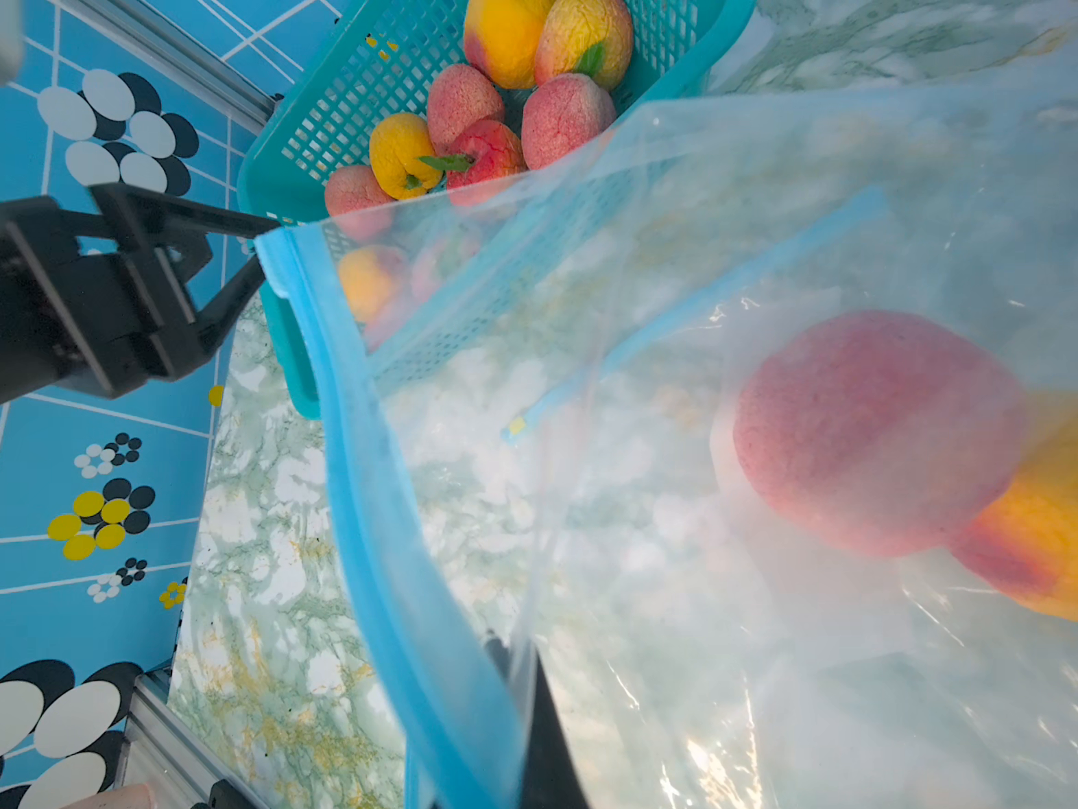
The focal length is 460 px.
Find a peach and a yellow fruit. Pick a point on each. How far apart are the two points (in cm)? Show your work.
Peach: at (463, 101), depth ≈ 35.4 cm
Yellow fruit: at (400, 138), depth ≈ 38.9 cm
Difference across the image ≈ 5.7 cm
Depth difference = 38.9 − 35.4 = 3.5 cm
Distance = √(difference across the image² + depth difference²) = √(5.7² + 3.5²) = 6.7 cm
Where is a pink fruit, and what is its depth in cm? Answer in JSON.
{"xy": [569, 112], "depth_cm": 29.5}
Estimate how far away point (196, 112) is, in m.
0.576
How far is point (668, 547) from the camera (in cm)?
29.0
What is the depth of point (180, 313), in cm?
18.4
